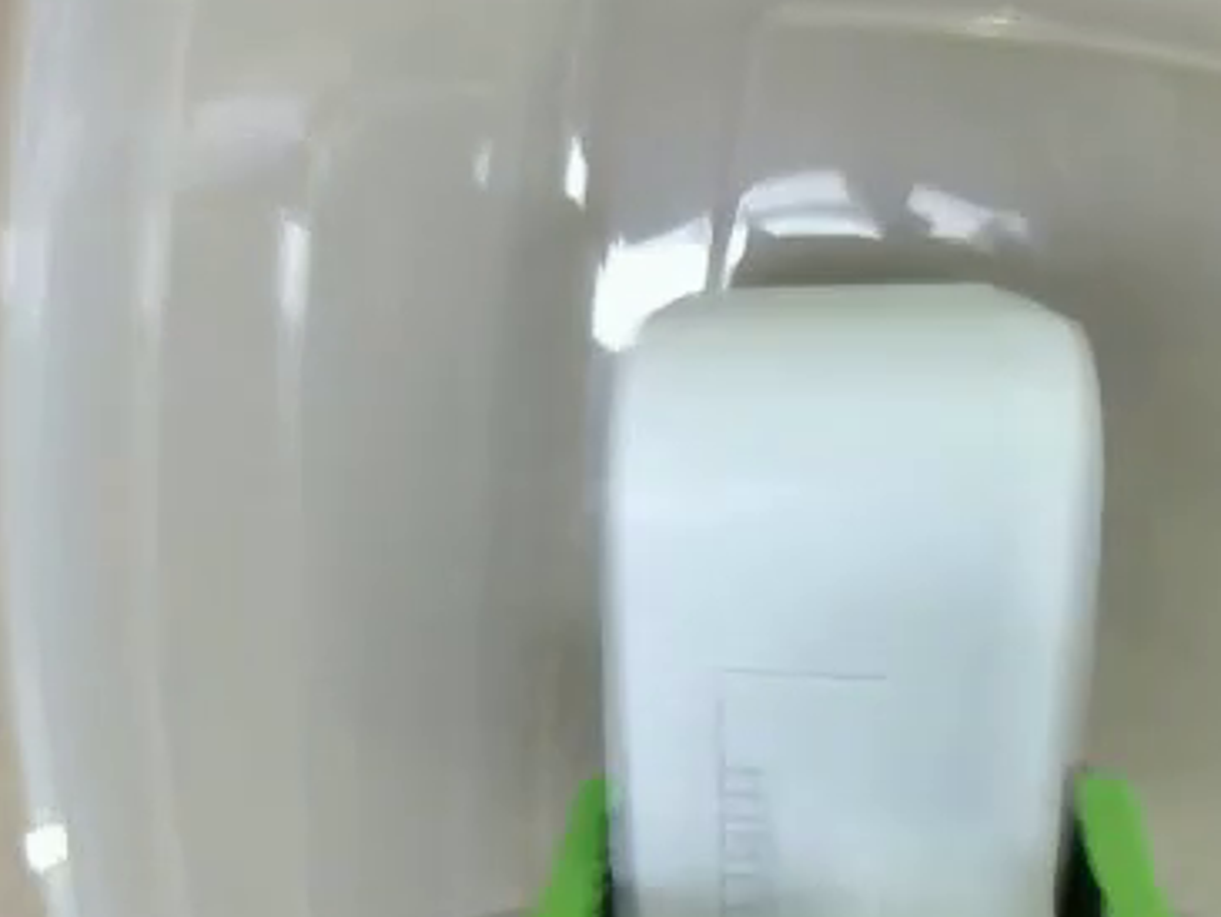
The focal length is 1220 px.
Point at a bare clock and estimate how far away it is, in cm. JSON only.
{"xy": [844, 664], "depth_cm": 12.2}
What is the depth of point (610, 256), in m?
0.184
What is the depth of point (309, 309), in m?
0.192
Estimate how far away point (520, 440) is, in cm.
19.3
